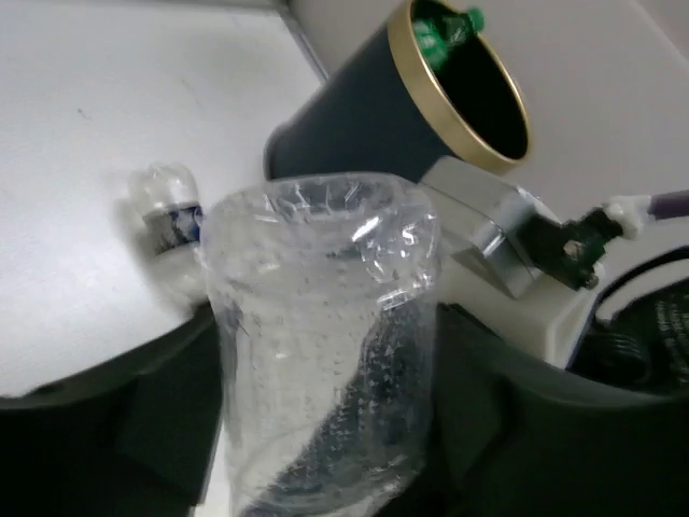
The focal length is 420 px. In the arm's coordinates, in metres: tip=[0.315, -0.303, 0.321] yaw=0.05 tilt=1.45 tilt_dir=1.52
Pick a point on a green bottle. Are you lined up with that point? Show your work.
Green bottle: pixel (438, 37)
Where the gripper would land if lowered vertically: (122, 425)
Error right in the image ≈ 0.179 m
Error up in the image ≈ 0.405 m
Image right, in the arm's axes = (cos(yaw), sin(yaw)) = (cos(0.05), sin(0.05)) = (0.999, 0.050)
Image up, in the arm's axes = (-sin(yaw), cos(yaw)) = (-0.050, 0.999)
Move = error right × image right + error up × image up = 0.179 × (0.999, 0.050) + 0.405 × (-0.050, 0.999) = (0.159, 0.414) m
Target = tip + move = (0.315, -0.303) + (0.159, 0.414) = (0.474, 0.111) m
Length of the move = √(0.159² + 0.414²) = 0.443 m
Lined up (within 0.02 m)? 0.443 ≥ 0.02, so no
